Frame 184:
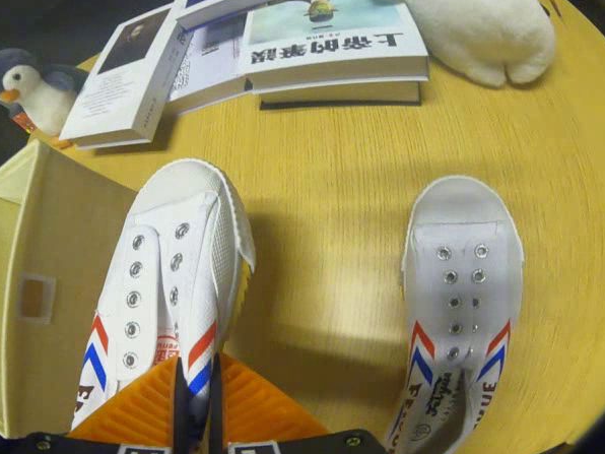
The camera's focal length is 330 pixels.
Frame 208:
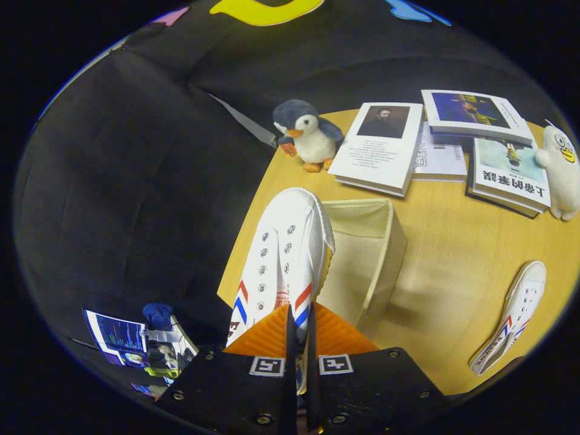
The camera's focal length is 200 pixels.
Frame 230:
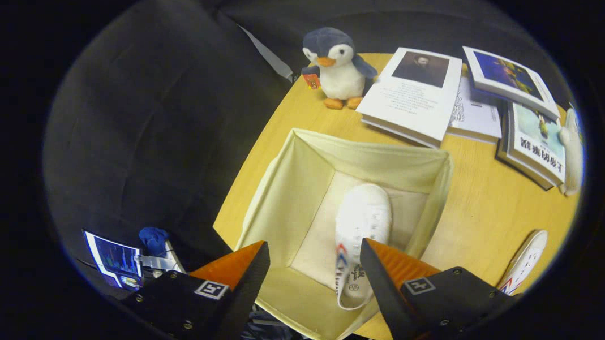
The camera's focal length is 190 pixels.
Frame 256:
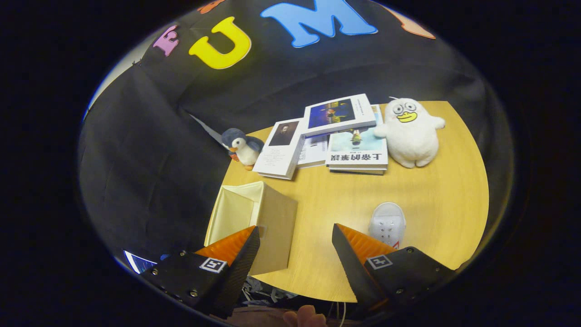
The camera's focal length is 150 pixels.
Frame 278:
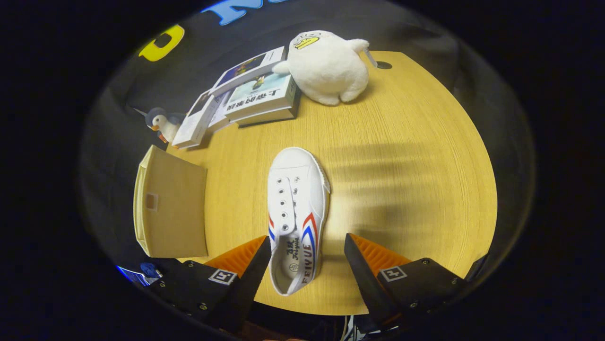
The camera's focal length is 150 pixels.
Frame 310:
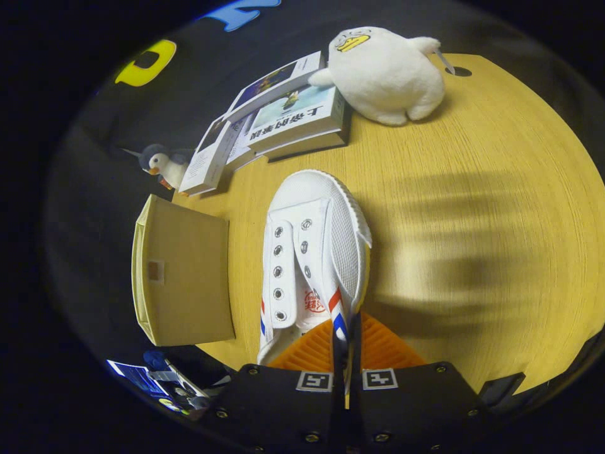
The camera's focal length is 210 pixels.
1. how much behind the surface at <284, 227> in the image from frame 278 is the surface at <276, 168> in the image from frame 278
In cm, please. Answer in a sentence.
From the viewpoint, the surface at <276, 168> in the image from frame 278 is farther than the surface at <284, 227> in the image from frame 278 by approximately 3.9 cm.
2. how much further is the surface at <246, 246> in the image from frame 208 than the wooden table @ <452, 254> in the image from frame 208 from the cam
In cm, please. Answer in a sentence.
The depth of the surface at <246, 246> in the image from frame 208 minus the depth of the wooden table @ <452, 254> in the image from frame 208 comes out to 37.7 cm.
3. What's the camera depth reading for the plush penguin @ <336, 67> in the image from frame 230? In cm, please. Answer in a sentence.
The plush penguin @ <336, 67> in the image from frame 230 lies at roughly 32.4 cm from the camera.
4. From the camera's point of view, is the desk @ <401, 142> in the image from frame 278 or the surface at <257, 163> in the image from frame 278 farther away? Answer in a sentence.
Between the surface at <257, 163> in the image from frame 278 and the desk @ <401, 142> in the image from frame 278, the object deeper in the scene is the surface at <257, 163> in the image from frame 278.
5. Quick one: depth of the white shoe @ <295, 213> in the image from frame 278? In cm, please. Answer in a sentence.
The range from the camera to the white shoe @ <295, 213> in the image from frame 278 is 19.8 cm.
